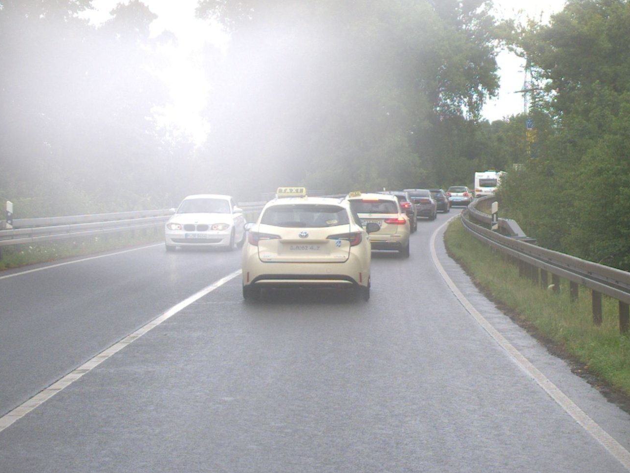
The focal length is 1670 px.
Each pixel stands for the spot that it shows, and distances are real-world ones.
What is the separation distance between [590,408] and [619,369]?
1450mm

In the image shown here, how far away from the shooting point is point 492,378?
543 inches

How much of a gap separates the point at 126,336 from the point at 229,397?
209 inches

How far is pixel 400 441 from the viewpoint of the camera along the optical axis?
1033 centimetres

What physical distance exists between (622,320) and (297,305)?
509 centimetres

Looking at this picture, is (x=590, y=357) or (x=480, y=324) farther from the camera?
(x=480, y=324)

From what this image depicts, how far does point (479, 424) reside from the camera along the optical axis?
11041mm

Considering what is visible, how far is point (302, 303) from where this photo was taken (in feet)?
74.6

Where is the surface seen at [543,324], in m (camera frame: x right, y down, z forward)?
(2.58, 0.99, 18.86)

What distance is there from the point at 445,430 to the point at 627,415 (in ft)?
4.77

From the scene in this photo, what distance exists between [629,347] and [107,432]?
6751 mm

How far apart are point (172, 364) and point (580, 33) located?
3396 cm

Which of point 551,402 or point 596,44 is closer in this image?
point 551,402

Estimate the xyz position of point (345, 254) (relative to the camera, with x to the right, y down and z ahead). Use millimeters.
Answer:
(406, 232, 22119)

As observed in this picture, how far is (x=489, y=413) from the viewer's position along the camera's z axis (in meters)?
11.6

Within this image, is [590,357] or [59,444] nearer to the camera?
[59,444]

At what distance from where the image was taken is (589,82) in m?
53.8

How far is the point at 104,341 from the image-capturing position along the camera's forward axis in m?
17.0

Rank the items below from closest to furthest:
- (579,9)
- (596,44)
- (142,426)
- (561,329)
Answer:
(142,426) → (561,329) → (596,44) → (579,9)

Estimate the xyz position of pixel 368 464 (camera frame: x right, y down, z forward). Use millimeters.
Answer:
(303, 1268, 9404)

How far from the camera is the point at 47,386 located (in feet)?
42.3

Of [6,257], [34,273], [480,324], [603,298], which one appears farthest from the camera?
[6,257]

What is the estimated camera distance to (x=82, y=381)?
44.1ft
